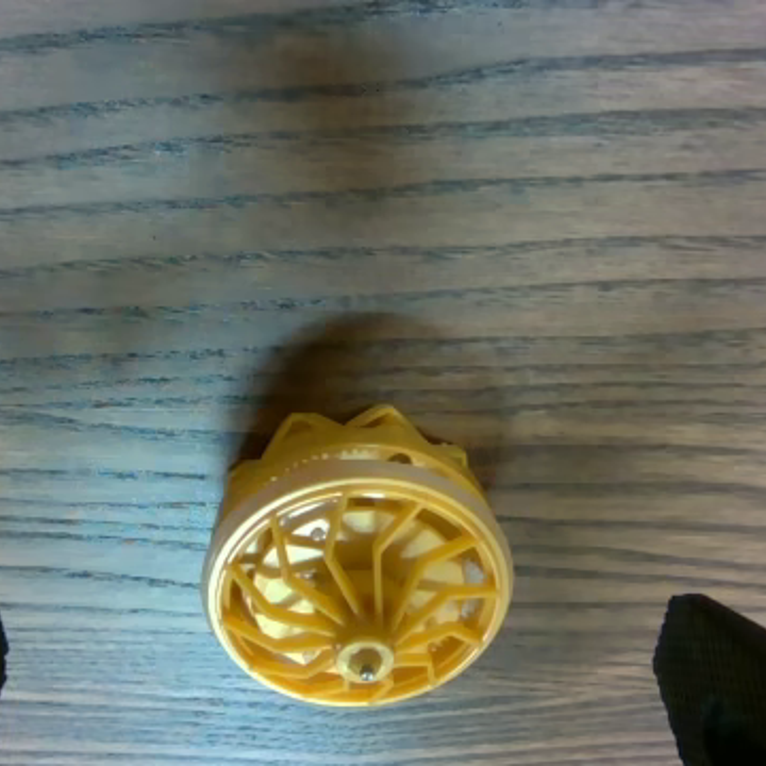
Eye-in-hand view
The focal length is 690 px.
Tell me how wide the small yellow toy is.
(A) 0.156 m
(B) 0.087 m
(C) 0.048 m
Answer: C
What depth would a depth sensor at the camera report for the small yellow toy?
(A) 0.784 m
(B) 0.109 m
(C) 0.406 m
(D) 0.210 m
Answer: B
